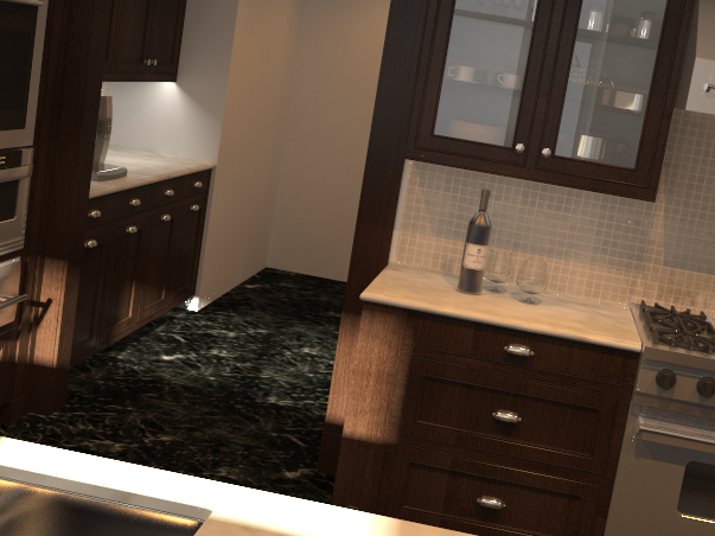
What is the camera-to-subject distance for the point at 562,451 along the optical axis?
137 inches

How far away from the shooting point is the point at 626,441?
3419mm

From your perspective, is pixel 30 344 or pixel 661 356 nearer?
pixel 661 356

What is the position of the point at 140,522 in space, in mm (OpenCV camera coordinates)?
(-364, 428, 1817)

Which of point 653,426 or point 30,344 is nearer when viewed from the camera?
point 653,426

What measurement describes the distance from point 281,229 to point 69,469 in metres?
6.03

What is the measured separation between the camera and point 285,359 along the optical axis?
5.71 metres

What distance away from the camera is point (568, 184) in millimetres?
3628

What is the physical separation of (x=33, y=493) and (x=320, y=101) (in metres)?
6.00

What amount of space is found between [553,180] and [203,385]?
2227mm

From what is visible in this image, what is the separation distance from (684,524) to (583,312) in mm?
786

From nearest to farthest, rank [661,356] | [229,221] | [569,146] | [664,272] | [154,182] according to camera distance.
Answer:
[661,356] < [569,146] < [664,272] < [154,182] < [229,221]

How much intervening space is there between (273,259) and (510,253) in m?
4.25

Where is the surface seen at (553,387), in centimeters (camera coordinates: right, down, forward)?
(65, 39, 345)

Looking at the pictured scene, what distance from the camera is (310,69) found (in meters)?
7.59

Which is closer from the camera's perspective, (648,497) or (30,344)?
(648,497)

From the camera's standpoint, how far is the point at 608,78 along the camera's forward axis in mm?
3548

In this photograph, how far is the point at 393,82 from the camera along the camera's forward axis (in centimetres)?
397

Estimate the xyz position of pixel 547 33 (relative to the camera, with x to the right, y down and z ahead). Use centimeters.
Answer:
(66, -81, 355)

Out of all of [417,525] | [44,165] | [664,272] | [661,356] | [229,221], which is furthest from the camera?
[229,221]

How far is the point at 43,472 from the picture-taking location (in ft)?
6.02

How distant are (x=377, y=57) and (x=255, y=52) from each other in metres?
1.22

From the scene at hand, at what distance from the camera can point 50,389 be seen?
4.45 m
